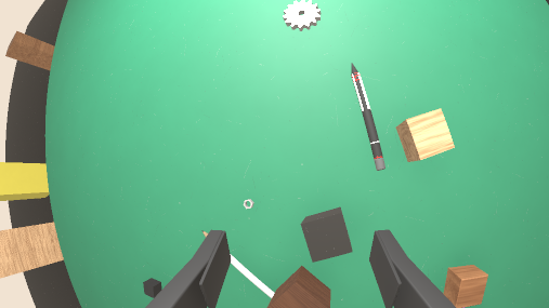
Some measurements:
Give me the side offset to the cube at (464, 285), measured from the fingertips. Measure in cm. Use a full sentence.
The arm's lateral step to align the jaws with the cube at (464, 285) is 17.1 centimetres to the right.
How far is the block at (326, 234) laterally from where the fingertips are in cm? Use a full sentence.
Laterally, the block at (326, 234) lies away from the gripper tips by 2.3 centimetres to the right.
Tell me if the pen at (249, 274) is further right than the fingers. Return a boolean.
false
